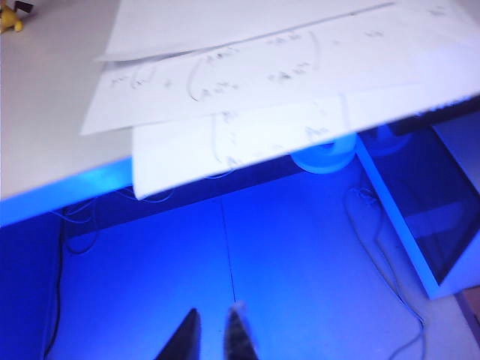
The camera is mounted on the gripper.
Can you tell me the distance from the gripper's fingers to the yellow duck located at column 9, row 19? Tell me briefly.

My estimate: 37.4 centimetres.

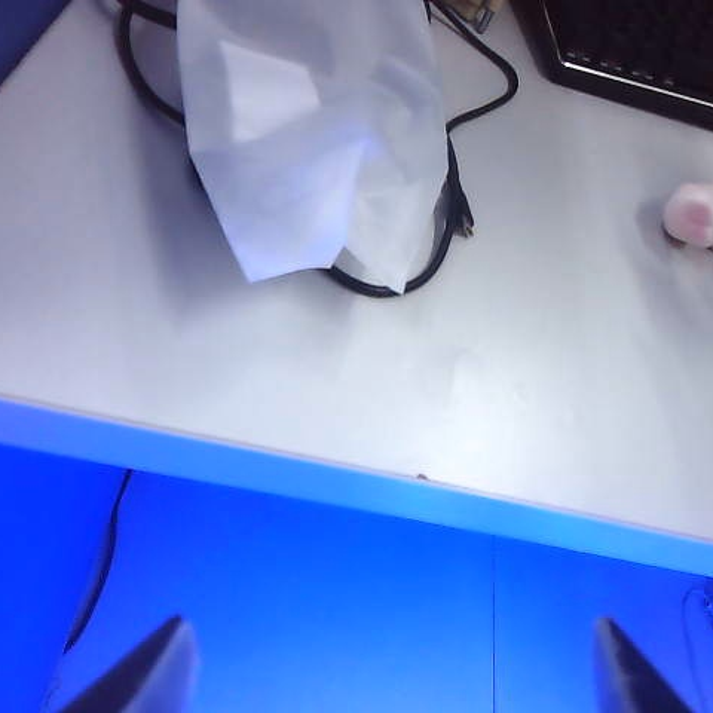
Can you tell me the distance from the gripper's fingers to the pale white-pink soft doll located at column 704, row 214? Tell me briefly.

My estimate: 31.1 centimetres.

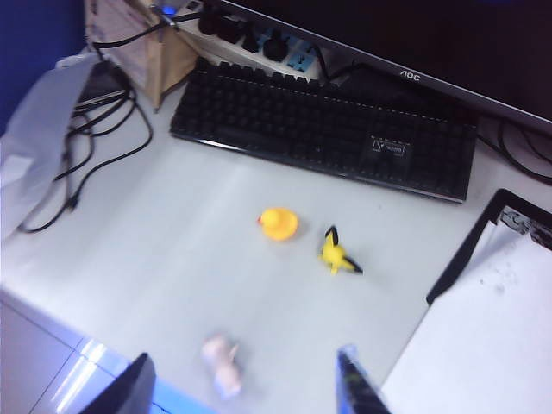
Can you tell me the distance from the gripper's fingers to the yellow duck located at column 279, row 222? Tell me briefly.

My estimate: 41.5 centimetres.

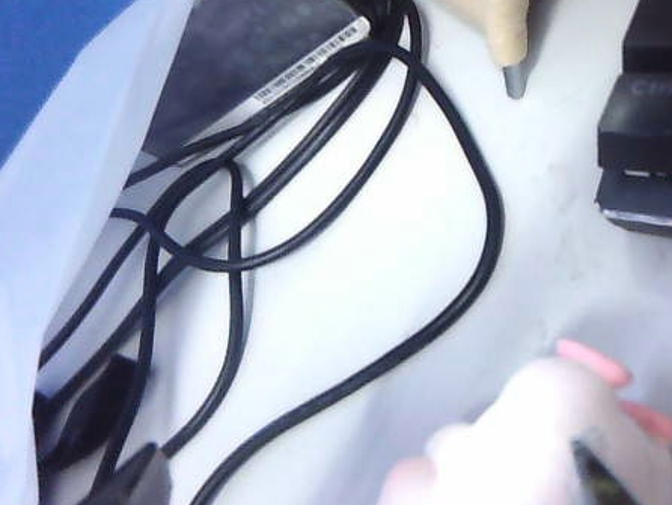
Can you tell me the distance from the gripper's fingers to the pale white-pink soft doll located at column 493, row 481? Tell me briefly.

My estimate: 3.0 centimetres.

